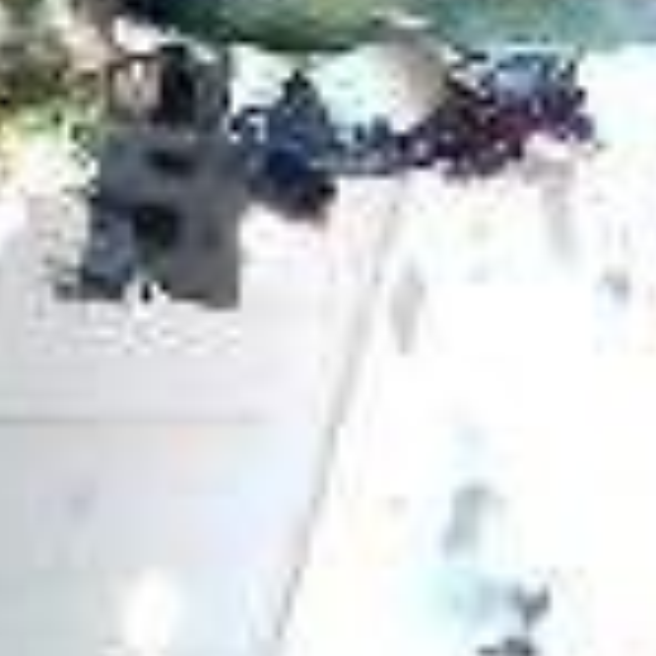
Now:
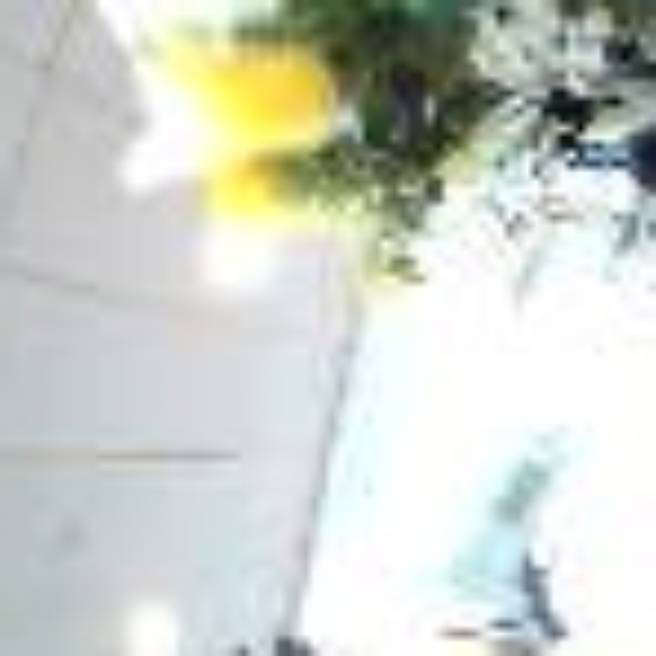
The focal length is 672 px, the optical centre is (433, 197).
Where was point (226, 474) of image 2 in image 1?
[234, 439]
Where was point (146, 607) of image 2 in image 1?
[148, 573]
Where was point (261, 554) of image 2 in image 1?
[266, 521]
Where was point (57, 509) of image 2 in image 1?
[64, 472]
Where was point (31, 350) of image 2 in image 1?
[44, 311]
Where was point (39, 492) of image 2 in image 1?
[47, 454]
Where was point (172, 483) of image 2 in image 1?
[180, 450]
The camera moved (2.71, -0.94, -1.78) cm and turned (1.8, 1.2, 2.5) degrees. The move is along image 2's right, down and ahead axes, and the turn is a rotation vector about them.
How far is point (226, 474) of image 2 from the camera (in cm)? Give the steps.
In image 1: (234, 439)
Lens distortion: too large to triangulate
Depth by eye ≈ 296.4 cm
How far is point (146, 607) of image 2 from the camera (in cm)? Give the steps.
In image 1: (148, 573)
Lens distortion: too large to triangulate
Depth by eye ≈ 241.8 cm
